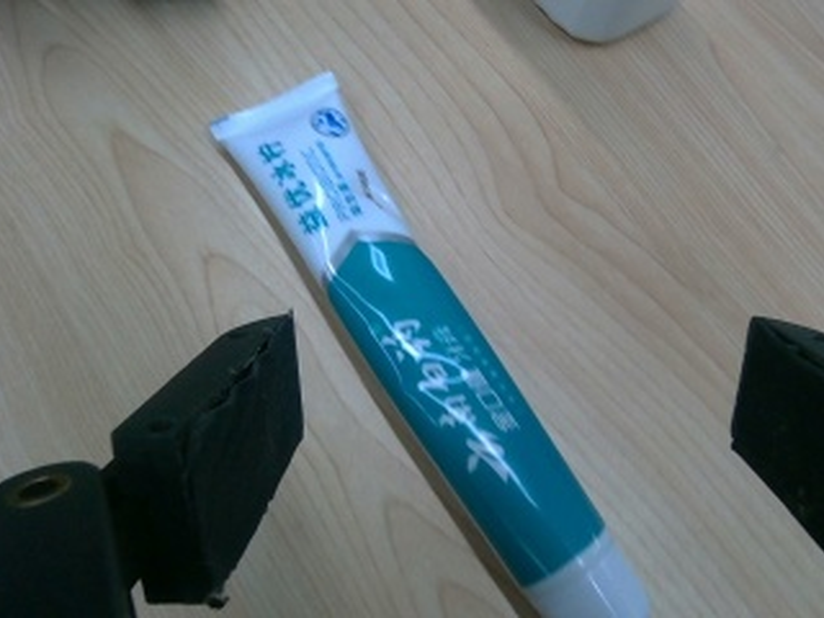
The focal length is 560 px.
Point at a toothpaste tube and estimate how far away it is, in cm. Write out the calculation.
Location: (292, 142)
Edges: (390, 393), (483, 337)
Apparent span = sqrt((483 - 390)**2 + (393 - 337)**2) = 109 px
True span ~ 3.2 cm
Distance from the camera = focal length * true span / apparent span = 560 * 3.2 / 109 = 16.4 cm
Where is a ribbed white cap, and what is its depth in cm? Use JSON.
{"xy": [596, 588], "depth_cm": 14.3}
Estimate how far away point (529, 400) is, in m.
0.183
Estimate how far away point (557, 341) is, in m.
0.192
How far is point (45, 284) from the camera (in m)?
0.169
